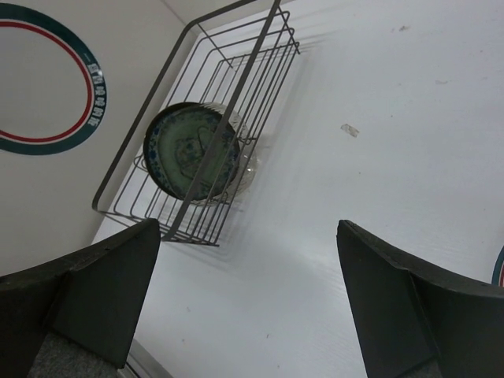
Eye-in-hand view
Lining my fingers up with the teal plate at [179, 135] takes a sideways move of 11.2 cm left.
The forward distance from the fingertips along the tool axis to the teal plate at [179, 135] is 26.5 cm.
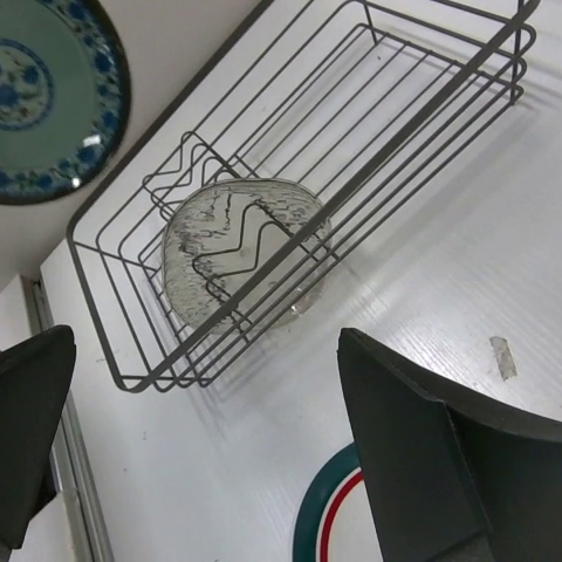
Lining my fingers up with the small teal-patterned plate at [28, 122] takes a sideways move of 11.6 cm left.
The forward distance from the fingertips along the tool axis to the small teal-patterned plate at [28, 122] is 17.5 cm.
